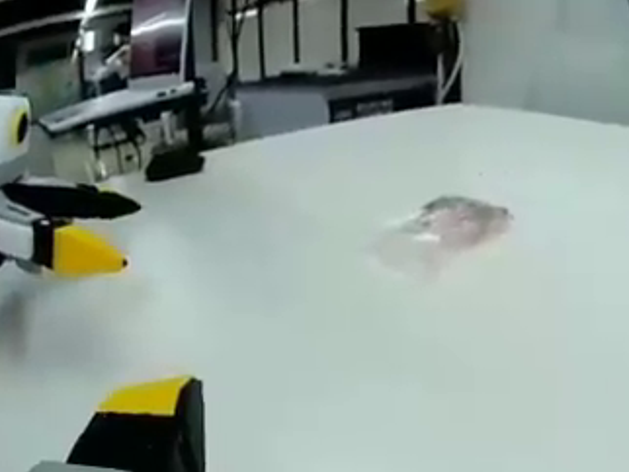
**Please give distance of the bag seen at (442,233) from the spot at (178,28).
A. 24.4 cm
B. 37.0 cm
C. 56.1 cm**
C. 56.1 cm

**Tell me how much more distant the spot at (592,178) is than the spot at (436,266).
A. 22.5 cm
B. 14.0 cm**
B. 14.0 cm

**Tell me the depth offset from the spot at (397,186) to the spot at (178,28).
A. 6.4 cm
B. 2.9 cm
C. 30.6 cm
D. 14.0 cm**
D. 14.0 cm

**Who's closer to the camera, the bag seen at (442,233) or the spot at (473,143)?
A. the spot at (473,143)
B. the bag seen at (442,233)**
B. the bag seen at (442,233)

